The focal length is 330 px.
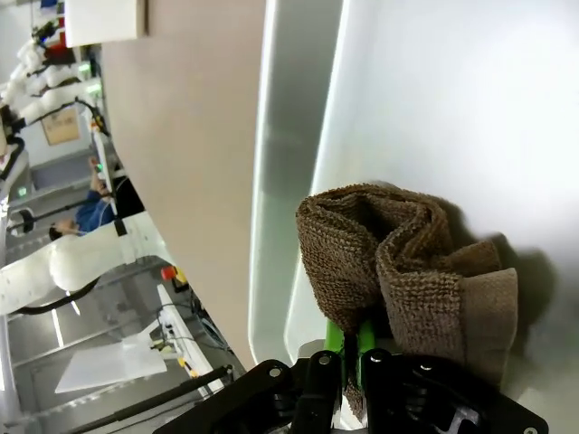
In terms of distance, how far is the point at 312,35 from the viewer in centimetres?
11.8

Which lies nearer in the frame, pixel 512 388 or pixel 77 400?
pixel 512 388

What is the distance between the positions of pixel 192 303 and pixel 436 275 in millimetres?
1021

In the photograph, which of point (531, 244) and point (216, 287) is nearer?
point (531, 244)

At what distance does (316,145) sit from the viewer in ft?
0.488

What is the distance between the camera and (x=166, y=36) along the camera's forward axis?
0.863 feet

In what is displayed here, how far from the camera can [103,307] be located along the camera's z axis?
329.4 centimetres

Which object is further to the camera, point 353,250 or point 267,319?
point 267,319

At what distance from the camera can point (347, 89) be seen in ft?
0.401

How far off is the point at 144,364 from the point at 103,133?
1749 millimetres

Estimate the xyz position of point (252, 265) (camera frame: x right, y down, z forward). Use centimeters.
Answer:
(-1.9, 2.3, 19.9)

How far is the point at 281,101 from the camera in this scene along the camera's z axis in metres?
0.136

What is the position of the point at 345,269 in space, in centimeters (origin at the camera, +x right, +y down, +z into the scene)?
(2.1, 1.5, 11.2)

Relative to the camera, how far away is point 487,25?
0.225 ft

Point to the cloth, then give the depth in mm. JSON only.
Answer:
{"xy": [398, 262], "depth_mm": 94}

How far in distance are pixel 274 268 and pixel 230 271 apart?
0.109 m

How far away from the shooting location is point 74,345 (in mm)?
2819

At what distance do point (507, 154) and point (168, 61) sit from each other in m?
0.294
